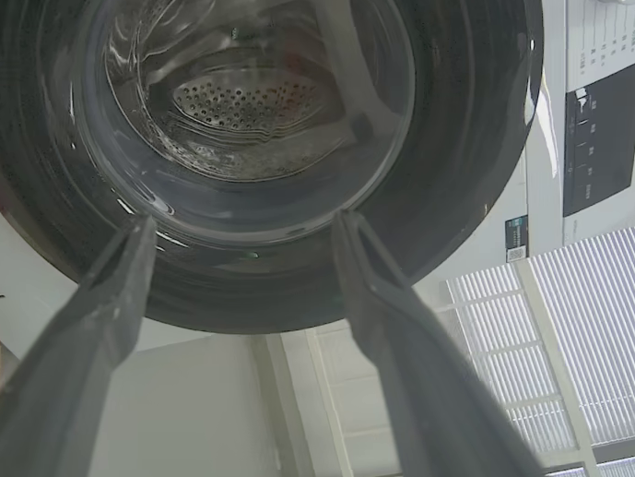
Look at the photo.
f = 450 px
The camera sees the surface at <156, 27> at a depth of 406 mm.
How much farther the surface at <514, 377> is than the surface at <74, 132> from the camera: 1518 mm.
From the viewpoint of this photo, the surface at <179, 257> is 470 mm away.
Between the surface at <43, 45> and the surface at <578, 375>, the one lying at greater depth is the surface at <578, 375>.
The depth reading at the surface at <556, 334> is 1882 mm.
